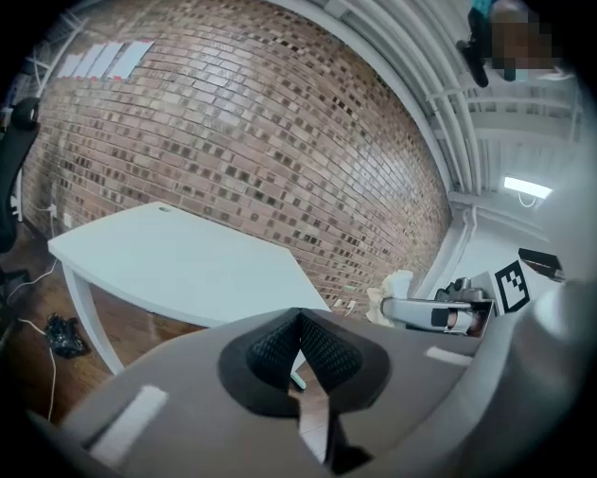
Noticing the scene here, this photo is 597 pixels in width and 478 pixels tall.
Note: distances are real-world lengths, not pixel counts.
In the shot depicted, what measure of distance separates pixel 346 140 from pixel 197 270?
3.492 feet

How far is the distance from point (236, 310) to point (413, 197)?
1.81 metres

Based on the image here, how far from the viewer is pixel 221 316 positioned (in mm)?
251

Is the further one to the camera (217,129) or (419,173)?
(419,173)

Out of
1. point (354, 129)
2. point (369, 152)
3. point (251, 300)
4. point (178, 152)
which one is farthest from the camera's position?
point (369, 152)

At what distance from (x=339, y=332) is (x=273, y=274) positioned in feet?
1.56

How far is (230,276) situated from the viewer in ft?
1.27

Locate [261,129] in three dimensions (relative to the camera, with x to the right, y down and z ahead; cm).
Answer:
(-19.4, -58.2, 63.1)

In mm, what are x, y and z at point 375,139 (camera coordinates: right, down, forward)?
(588, -760, 883)

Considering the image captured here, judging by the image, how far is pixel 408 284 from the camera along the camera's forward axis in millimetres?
155

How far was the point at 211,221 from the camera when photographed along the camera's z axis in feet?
2.30

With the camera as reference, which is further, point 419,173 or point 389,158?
point 419,173

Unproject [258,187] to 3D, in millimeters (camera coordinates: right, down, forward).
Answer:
(-217, -279, 737)

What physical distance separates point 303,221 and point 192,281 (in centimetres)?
70.9

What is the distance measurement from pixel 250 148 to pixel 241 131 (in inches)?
4.06

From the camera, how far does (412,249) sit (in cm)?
160.6

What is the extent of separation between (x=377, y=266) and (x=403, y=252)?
0.48m

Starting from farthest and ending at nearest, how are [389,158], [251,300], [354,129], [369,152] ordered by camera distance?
1. [389,158]
2. [369,152]
3. [354,129]
4. [251,300]

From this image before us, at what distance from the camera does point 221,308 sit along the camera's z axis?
0.27 m

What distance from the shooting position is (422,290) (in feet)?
7.28

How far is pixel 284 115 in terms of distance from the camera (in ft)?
2.09

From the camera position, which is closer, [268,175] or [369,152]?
[268,175]

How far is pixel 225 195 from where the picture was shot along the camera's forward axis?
688mm
